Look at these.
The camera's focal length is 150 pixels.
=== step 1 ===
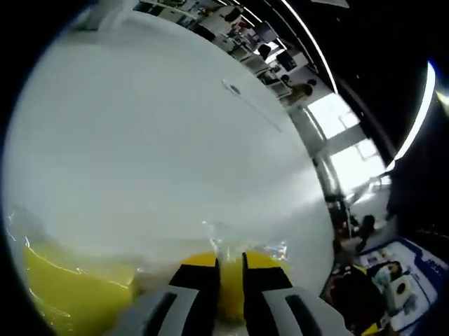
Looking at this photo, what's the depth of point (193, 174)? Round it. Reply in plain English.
The z-distance from the camera to point (193, 174) is 15 cm.
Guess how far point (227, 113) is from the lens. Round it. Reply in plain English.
The camera sees point (227, 113) at a depth of 26 cm.
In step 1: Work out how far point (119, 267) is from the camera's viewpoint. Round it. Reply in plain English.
Relative to the camera, point (119, 267) sits at a depth of 7 cm.
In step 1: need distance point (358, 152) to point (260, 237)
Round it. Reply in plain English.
The distance of point (358, 152) from point (260, 237) is about 484 cm.
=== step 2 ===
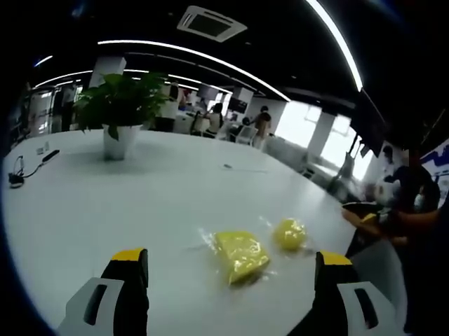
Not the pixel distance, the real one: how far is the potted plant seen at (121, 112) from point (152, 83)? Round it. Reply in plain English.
Between the potted plant seen at (121, 112) and point (152, 83), the distance is 14 cm.
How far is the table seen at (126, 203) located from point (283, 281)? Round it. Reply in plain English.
Between the table seen at (126, 203) and point (283, 281), the distance is 36 cm.
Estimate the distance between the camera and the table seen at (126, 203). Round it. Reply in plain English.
The image puts the table seen at (126, 203) at a depth of 27 cm.
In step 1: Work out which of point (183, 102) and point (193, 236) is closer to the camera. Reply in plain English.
Between point (183, 102) and point (193, 236), the lens is nearest to point (193, 236).
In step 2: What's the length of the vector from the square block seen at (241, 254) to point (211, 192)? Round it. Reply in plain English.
From the square block seen at (241, 254) to point (211, 192) it is 25 cm.
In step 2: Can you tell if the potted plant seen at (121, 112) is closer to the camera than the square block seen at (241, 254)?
no
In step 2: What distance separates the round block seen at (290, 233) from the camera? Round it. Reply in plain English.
The round block seen at (290, 233) sits 30 cm from the camera.
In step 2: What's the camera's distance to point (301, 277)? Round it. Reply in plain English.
In camera coordinates, point (301, 277) has a depth of 24 cm.
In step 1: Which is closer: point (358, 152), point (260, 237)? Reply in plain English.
When point (358, 152) and point (260, 237) are compared by distance to the camera, the closer is point (260, 237).
